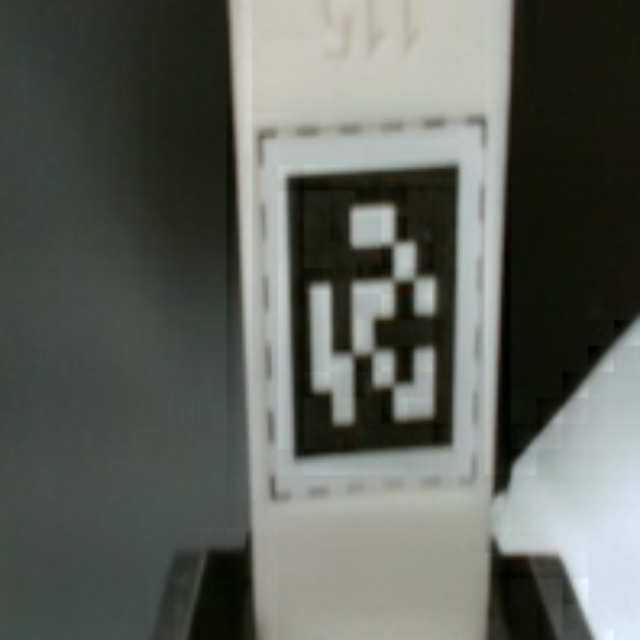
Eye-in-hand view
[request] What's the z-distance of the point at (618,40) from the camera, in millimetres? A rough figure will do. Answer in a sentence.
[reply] The distance between the camera and the point at (618,40) comes out to 81 mm.
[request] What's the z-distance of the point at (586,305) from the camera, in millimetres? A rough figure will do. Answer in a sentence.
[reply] The distance between the camera and the point at (586,305) comes out to 90 mm.
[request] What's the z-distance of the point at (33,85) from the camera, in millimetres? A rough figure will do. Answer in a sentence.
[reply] The distance between the camera and the point at (33,85) comes out to 101 mm.
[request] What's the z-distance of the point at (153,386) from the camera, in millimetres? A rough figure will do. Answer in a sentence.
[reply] The distance between the camera and the point at (153,386) comes out to 110 mm.
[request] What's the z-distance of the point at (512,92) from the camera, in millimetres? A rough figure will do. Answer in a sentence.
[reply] The distance between the camera and the point at (512,92) comes out to 85 mm.
